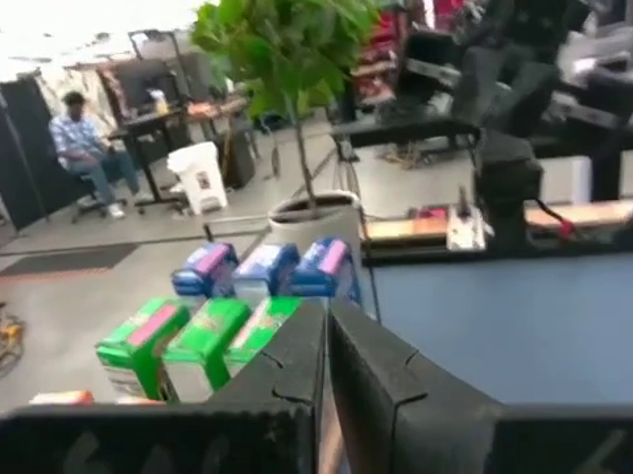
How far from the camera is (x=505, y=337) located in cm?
49.0

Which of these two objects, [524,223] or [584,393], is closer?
[584,393]

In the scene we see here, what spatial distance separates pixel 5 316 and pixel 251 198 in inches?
84.49

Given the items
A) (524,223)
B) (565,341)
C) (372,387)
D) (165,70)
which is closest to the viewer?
(372,387)

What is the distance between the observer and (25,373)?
2.069 meters

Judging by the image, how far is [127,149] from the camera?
402.5 cm

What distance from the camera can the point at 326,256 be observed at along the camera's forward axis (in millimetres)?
391

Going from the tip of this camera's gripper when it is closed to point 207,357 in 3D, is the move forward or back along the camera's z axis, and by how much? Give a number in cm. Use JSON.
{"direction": "forward", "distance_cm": 18.3}

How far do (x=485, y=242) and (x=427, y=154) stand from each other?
3363 millimetres

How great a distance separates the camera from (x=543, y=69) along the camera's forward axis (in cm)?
33.6

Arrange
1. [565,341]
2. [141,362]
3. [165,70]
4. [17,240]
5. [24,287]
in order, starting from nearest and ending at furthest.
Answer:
[141,362] < [565,341] < [24,287] < [165,70] < [17,240]

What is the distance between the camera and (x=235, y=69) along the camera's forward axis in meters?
0.476

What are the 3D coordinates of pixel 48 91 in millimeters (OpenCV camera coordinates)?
(-2915, -1585, 4420)

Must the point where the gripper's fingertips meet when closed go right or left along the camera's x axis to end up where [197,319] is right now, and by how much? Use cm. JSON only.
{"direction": "left", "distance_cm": 9.6}

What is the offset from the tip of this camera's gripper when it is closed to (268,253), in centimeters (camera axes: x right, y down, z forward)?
(-5.1, -0.4, 31.4)

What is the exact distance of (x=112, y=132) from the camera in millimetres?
3893

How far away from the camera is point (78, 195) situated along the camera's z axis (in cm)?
478.1

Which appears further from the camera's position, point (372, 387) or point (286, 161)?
point (286, 161)

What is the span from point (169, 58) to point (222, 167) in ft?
3.676

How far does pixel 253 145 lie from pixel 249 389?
16.948 ft

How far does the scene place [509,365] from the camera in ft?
1.481

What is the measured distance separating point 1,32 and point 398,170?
4295 mm

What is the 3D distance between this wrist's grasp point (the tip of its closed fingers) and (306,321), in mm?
22

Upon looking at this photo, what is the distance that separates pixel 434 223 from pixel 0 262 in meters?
4.407

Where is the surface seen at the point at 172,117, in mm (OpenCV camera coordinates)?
(-1335, -1101, 3858)

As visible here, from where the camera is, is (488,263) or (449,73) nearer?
(449,73)

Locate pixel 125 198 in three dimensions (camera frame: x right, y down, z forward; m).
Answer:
(-2.079, -0.424, 4.513)
